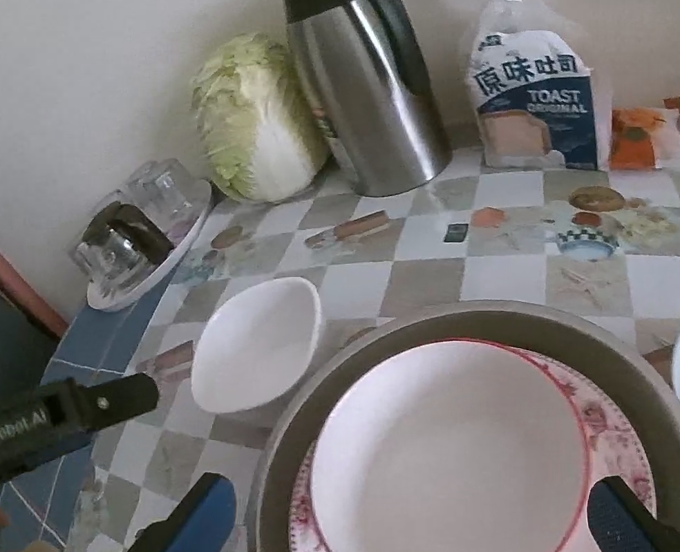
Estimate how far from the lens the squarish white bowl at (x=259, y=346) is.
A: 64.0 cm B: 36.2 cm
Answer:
B
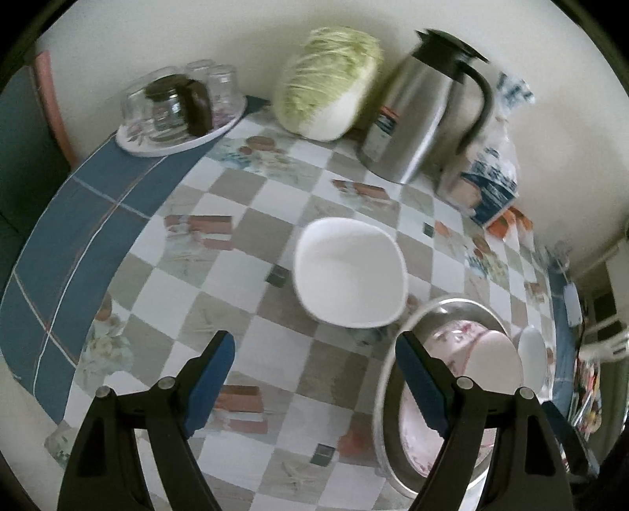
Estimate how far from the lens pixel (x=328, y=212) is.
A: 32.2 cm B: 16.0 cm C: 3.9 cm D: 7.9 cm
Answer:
A
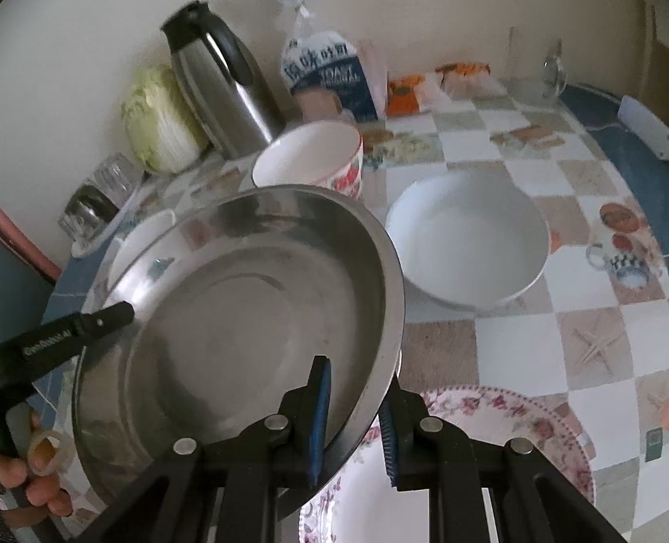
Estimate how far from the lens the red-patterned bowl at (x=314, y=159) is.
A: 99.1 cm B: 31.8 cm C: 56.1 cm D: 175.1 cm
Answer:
B
